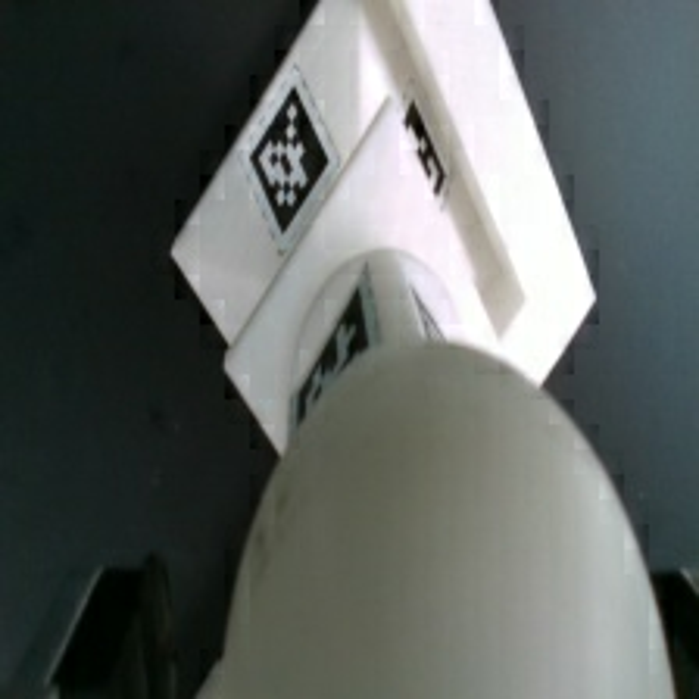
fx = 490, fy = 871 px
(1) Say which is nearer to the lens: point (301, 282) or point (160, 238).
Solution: Measured from the camera, the closer of point (301, 282) and point (160, 238) is point (301, 282).
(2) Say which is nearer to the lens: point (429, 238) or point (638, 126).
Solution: Measured from the camera, the closer of point (429, 238) and point (638, 126) is point (429, 238).
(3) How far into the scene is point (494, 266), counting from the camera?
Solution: The depth of point (494, 266) is 18.0 centimeters.
